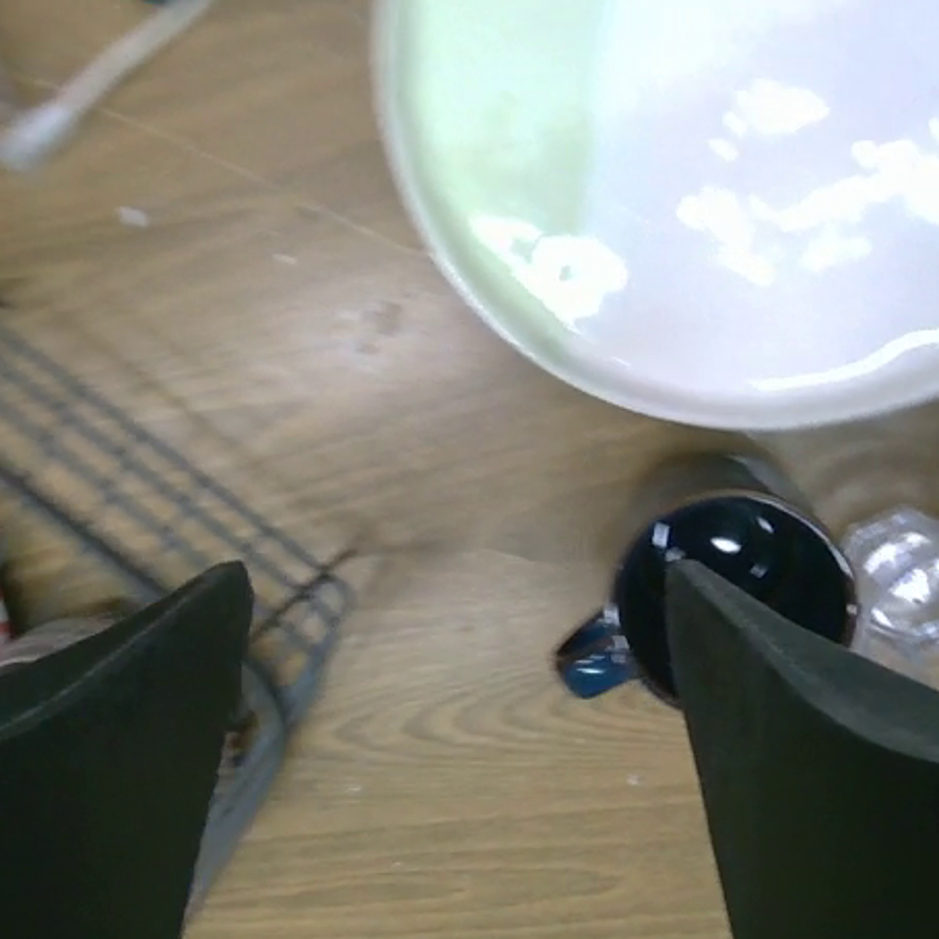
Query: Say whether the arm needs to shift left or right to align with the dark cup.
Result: right
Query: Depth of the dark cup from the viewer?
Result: 8.4 inches
